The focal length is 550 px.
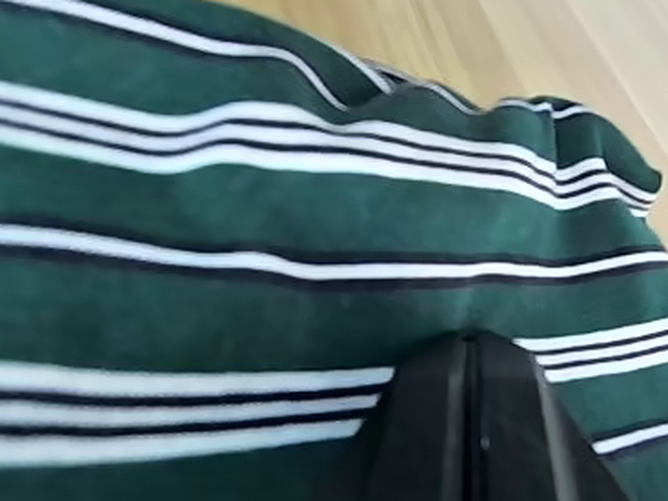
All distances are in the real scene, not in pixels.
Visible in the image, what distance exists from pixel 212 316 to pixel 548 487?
0.194ft

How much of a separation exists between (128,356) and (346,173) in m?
0.05

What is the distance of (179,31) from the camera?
12.3 cm

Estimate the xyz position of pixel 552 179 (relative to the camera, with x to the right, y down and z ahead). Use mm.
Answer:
(56, -18, 137)

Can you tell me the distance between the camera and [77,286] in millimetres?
92

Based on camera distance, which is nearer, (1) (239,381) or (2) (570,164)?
(1) (239,381)

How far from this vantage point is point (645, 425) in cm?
10.3

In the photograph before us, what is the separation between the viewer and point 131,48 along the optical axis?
0.12 metres

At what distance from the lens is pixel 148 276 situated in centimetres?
9.5

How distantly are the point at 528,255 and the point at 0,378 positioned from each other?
97 mm

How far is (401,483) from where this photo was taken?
2.49 inches

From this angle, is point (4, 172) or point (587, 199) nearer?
point (4, 172)

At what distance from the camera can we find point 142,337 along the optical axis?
0.09m

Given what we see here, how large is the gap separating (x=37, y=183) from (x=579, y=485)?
94 mm

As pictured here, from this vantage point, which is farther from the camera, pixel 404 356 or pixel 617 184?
pixel 617 184

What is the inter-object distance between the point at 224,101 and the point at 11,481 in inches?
2.92

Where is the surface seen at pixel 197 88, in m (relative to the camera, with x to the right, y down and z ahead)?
(-0.026, -0.031, 0.116)

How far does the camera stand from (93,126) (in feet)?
0.36

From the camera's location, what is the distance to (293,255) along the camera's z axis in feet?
0.33

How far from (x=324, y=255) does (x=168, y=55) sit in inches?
2.05

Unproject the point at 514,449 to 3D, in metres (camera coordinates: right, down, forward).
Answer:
(0.021, 0.024, 0.062)
